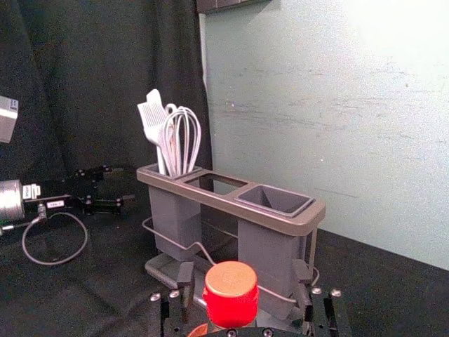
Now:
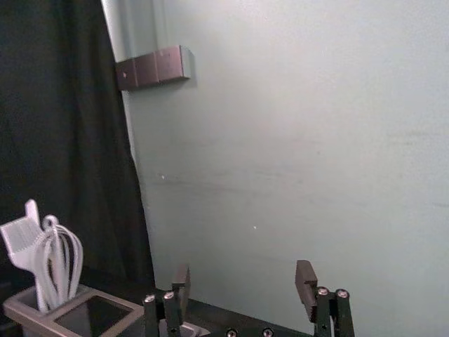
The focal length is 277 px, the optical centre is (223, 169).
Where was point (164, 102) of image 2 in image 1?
[242, 26]
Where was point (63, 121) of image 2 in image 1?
[146, 40]
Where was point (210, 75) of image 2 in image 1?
out of view
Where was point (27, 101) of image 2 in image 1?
[116, 17]
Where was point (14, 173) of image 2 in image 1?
[104, 87]
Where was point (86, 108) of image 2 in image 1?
[166, 28]
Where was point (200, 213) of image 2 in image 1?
[266, 143]
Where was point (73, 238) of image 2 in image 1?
[193, 122]
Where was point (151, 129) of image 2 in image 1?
[225, 55]
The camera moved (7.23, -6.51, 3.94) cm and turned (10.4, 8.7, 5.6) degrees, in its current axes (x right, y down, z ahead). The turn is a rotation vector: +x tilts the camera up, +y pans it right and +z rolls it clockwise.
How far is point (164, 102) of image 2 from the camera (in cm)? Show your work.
Same point in image 1: (242, 26)
Lens distortion: small
With the camera's turn undone = (242, 26) rotated by (-10.4, -8.7, -5.6) degrees = (189, 85)
Disparity in x = 189 − 164 = 25 px
Pixels from centre = 189 − 223 = -34 px
Depth = (focal length × move right − pixels from centre × move ahead) / disparity = (277 × 7.23 − (-34) × 3.94) / 25 = (2002.71 − (-133.96)) / 25 = 2136.67 / 25 = 85.5 cm
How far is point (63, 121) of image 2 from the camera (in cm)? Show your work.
Same point in image 1: (146, 40)
Lens distortion: small
With the camera's turn undone = (146, 40) rotated by (-10.4, -8.7, -5.6) degrees = (95, 101)
Disparity in x = 95 − 63 = 32 px
Pixels from centre = 95 − 223 = -128 px
Depth = (focal length × move right − pixels from centre × move ahead) / disparity = (277 × 7.23 − (-128) × 3.94) / 32 = (2002.71 − (-504.32)) / 32 = 2507.03 / 32 = 78.3 cm
